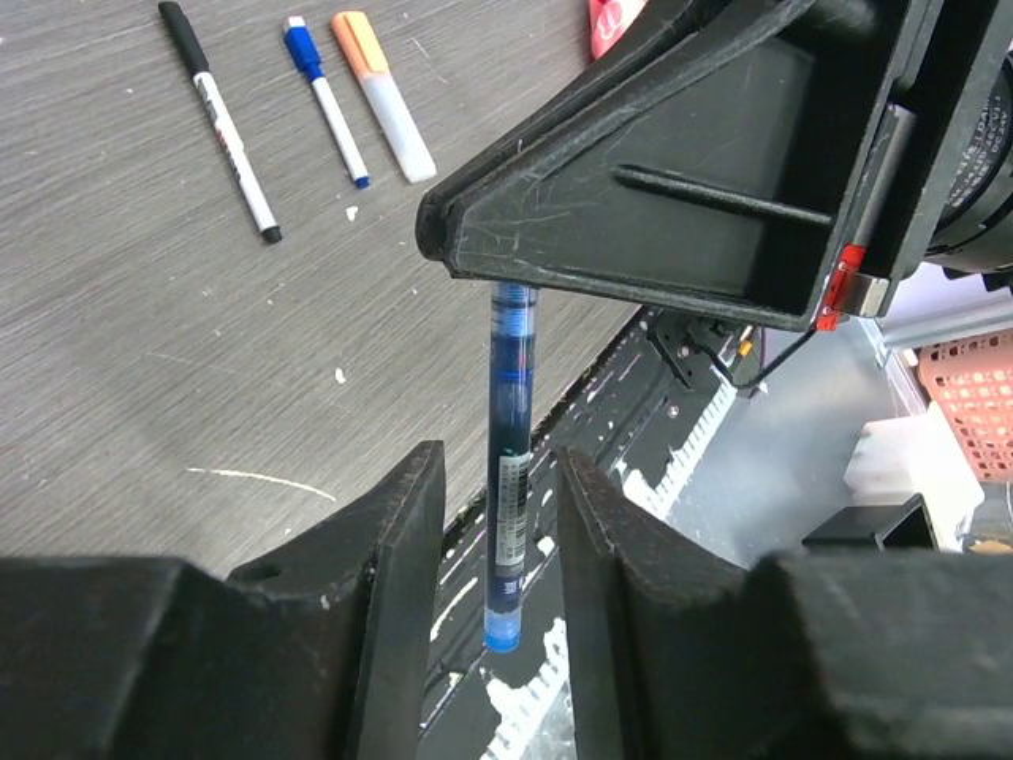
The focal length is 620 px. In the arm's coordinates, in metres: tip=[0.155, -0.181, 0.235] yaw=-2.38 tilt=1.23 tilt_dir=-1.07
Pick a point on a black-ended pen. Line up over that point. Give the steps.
Black-ended pen: at (181, 32)
Going straight down, the gripper lands at: (497, 453)
Gap right in the picture ≈ -0.071 m
Gap up in the picture ≈ 0.253 m
Picture right, in the arm's axes = (cos(yaw), sin(yaw)) = (cos(-2.38), sin(-2.38)) = (-0.724, -0.690)
Picture up, in the arm's axes = (-sin(yaw), cos(yaw)) = (0.690, -0.724)
Move = gap right · picture right + gap up · picture up = -0.071 · (-0.724, -0.690) + 0.253 · (0.690, -0.724) = (0.226, -0.134) m
New position = tip + move = (0.155, -0.181) + (0.226, -0.134) = (0.381, -0.315) m
Distance to move = √(0.226² + (-0.134)²) = 0.263 m
Lined up before moving (within 0.02 m)? 0.263 ≥ 0.02, so no
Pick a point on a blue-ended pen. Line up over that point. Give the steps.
Blue-ended pen: at (512, 341)
Going straight down, the gripper lands at: (497, 453)
Gap right in the picture ≈ -0.013 m (measured parallel to the ground, though from here the point appears right of the landing spot)
Gap up in the picture ≈ 0.019 m
Picture right, in the arm's axes = (cos(yaw), sin(yaw)) = (cos(-2.38), sin(-2.38)) = (-0.724, -0.690)
Picture up, in the arm's axes = (-sin(yaw), cos(yaw)) = (0.690, -0.724)
Move = gap right · picture right + gap up · picture up = -0.013 · (-0.724, -0.690) + 0.019 · (0.690, -0.724) = (0.023, -0.005) m
New position = tip + move = (0.155, -0.181) + (0.023, -0.005) = (0.178, -0.186) m
Distance to move = √(0.023² + (-0.005)²) = 0.024 m
Lined up before moving (within 0.02 m)? 0.024 ≥ 0.02, so no
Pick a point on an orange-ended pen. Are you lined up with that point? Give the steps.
Orange-ended pen: at (353, 30)
Going straight down, the gripper lands at: (497, 453)
Gap right in the picture ≈ 0.023 m (measured parallel to the ground, though from here the point appears left of the landing spot)
Gap up in the picture ≈ 0.302 m
Picture right, in the arm's axes = (cos(yaw), sin(yaw)) = (cos(-2.38), sin(-2.38)) = (-0.724, -0.690)
Picture up, in the arm's axes = (-sin(yaw), cos(yaw)) = (0.690, -0.724)
Move = gap right · picture right + gap up · picture up = 0.023 · (-0.724, -0.690) + 0.302 · (0.690, -0.724) = (0.192, -0.235) m
New position = tip + move = (0.155, -0.181) + (0.192, -0.235) = (0.347, -0.416) m
Distance to move = √(0.192² + (-0.235)²) = 0.303 m
Lined up (within 0.02 m)? 0.303 ≥ 0.02, so no
